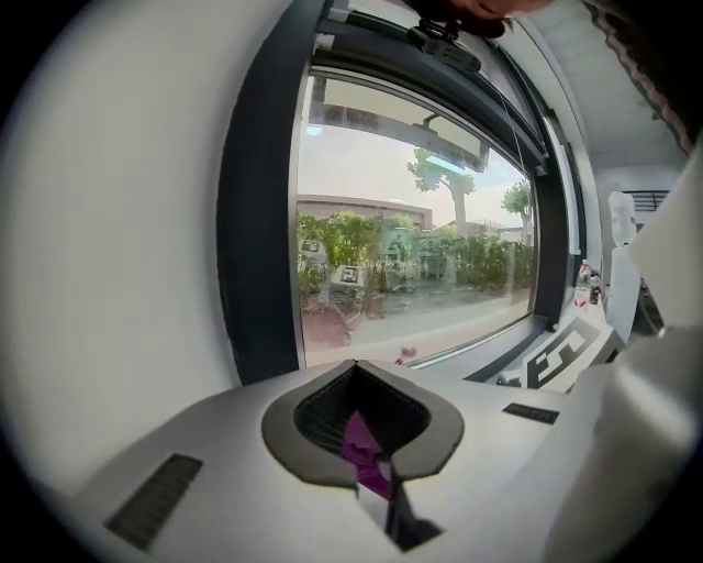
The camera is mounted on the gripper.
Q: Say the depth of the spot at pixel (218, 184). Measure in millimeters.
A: ~71 mm
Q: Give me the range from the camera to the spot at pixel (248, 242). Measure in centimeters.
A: ~8 cm
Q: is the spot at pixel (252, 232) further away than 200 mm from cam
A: nope
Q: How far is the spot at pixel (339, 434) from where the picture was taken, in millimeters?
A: ~76 mm
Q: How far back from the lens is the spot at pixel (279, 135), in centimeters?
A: ~8 cm
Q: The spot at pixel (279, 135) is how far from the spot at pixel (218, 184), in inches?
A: ~2 in
